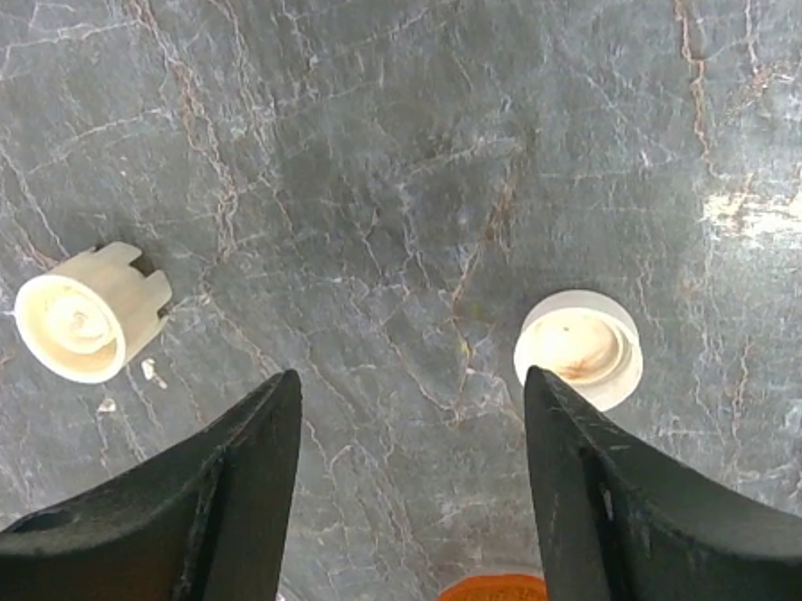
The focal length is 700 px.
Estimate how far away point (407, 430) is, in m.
0.207
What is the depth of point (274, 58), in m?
0.165
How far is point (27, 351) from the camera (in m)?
0.227
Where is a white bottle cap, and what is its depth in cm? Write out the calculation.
Location: (85, 315)
Edges: (39, 359), (132, 267)
Size in the image = sqrt((132 - 39)^2 + (359 - 267)^2) = 131 px
Actual size ≈ 3.6 cm
Distance from the camera = focal length * actual size / size in the image = 700 * 3.6 / 131 = 19.2 cm
